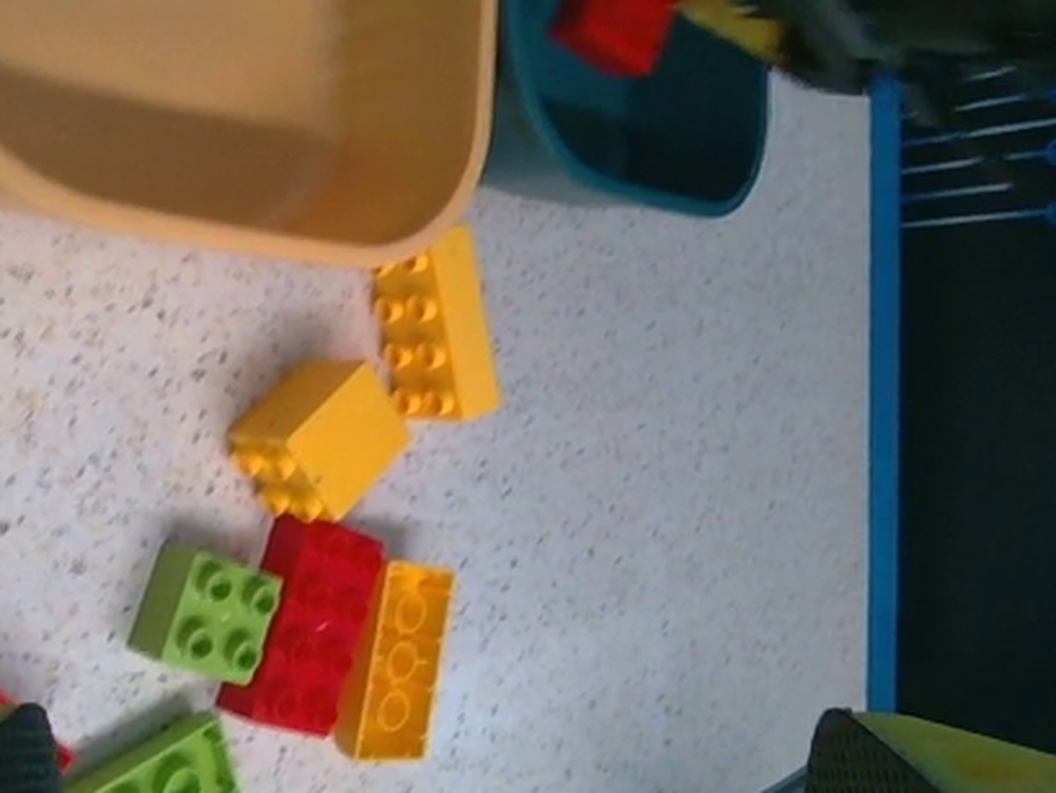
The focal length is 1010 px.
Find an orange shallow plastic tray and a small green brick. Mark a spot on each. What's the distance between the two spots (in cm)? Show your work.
Orange shallow plastic tray: at (179, 6), depth ≈ 28.9 cm
Small green brick: at (207, 605), depth ≈ 28.0 cm
Difference in the image plane ≈ 17.1 cm
Depth difference = 28.9 − 28.0 = 0.9 cm
Distance = √(difference in the image plane² + depth difference²) = √(17.1² + 0.9²) = 17.1 cm
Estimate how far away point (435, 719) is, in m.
0.369
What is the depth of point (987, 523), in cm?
64.3
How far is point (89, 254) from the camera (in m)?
0.275
